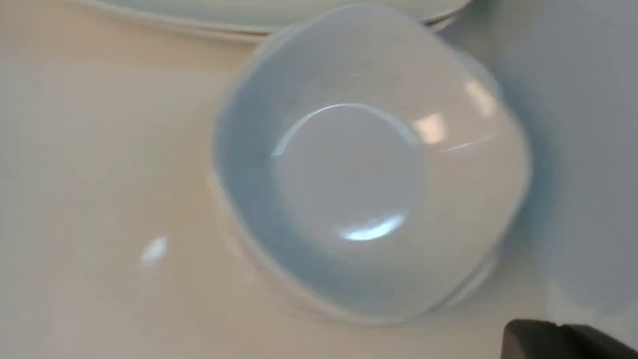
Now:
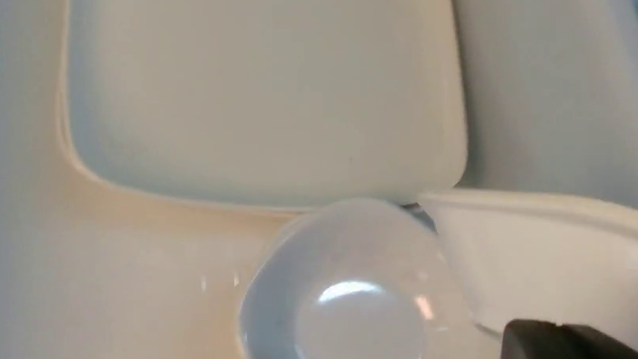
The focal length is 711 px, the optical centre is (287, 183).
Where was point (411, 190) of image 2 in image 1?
[410, 16]
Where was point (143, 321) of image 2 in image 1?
[92, 159]
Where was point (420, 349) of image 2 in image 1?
[425, 188]
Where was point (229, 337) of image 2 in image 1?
[197, 180]
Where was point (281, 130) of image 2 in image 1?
out of view
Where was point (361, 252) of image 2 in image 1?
[357, 73]
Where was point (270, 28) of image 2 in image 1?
out of view
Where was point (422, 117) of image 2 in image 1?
out of view
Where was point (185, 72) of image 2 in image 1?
out of view
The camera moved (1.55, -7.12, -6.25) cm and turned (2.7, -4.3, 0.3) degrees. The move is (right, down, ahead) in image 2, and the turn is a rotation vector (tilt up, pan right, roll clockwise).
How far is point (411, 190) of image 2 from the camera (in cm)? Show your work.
In image 1: (410, 16)
Lens distortion: small
Without the rotation = (410, 16) rotated by (-2.7, 4.3, -0.3) degrees = (463, 48)
Disparity in y = 48 - 190 = -142 px
Pixels from centre = 48 - 183 = -135 px
Depth = (focal length * move down - pixels from centre * move ahead) / disparity = (711 * (-7.12) - (-135) * (-6.25)) / (-142) = (-5062.32 - 843.75) / (-142) = -5906.07 / (-142) = 41.6 cm
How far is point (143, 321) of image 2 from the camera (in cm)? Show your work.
In image 1: (92, 159)
Lens distortion: small
Without the rotation = (92, 159) rotated by (-2.7, 4.3, -0.3) degrees = (148, 194)
Disparity in y = 194 - 321 = -127 px
Pixels from centre = 194 - 183 = 11 px
Depth = (focal length * move down - pixels from centre * move ahead) / disparity = (711 * (-7.12) - 11 * (-6.25)) / (-127) = (-5062.32 - (-68.75)) / (-127) = -4993.57 / (-127) = 39.3 cm
